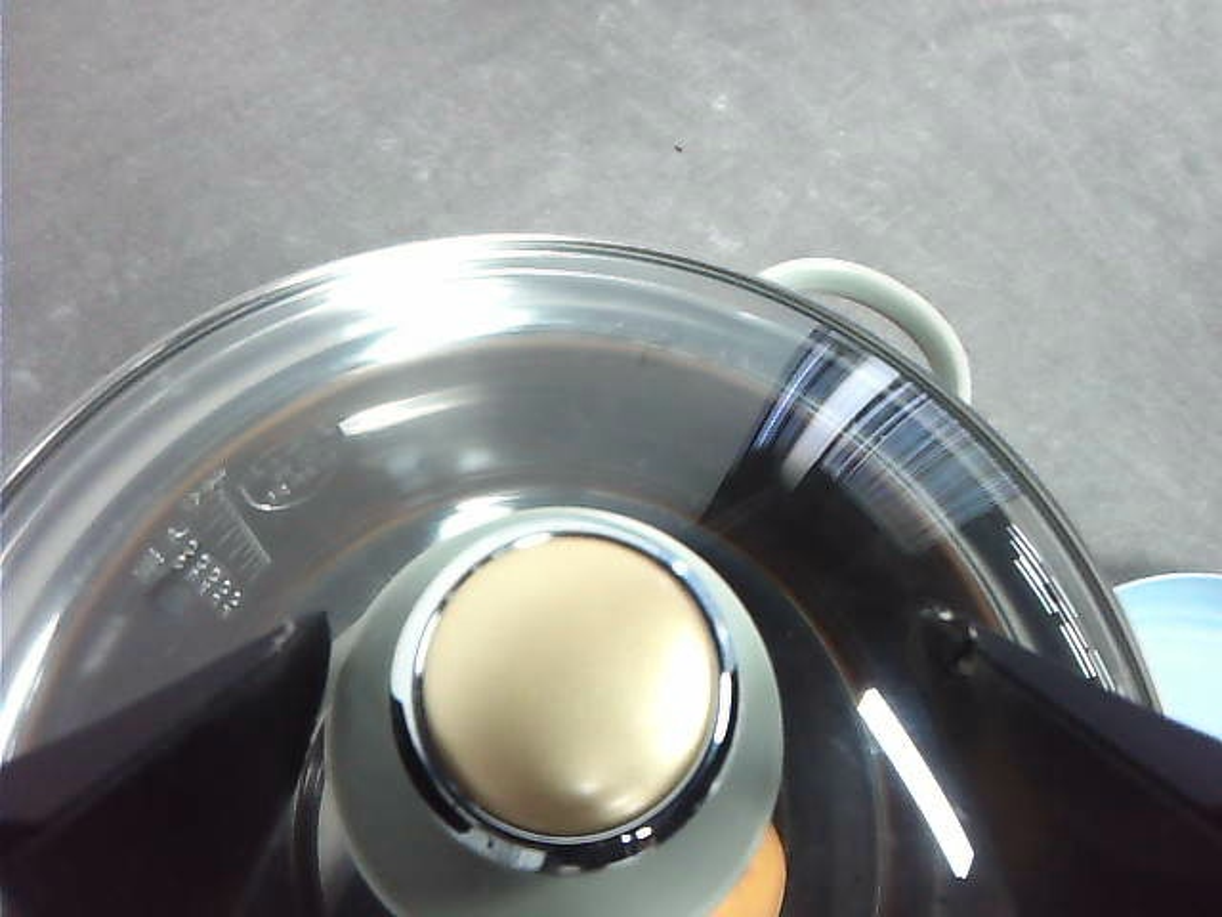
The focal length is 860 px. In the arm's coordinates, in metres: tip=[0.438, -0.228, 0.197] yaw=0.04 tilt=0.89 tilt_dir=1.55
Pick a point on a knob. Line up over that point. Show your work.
Knob: at (575, 698)
Going straight down, the gripper lands at: (624, 634)
Offset right in the picture: about -0.008 m
Offset up in the picture: about -0.014 m
Picture right, in the arm's axes = (cos(yaw), sin(yaw)) = (cos(0.04), sin(0.04)) = (0.999, 0.040)
Picture up, in the arm's axes = (-sin(yaw), cos(yaw)) = (-0.040, 0.999)
Move = offset right * picture right + offset up * picture up = -0.008 * (0.999, 0.040) + (-0.014) * (-0.040, 0.999) = (-0.007, -0.014) m
Goal = tip + move = (0.438, -0.228) + (-0.007, -0.014) = (0.431, -0.242) m
Length of the move = sqrt((-0.007)^2 + (-0.014)^2) = 0.016 m
Lined up before the move (within 0.02 m)? 0.016 < 0.02, so yes
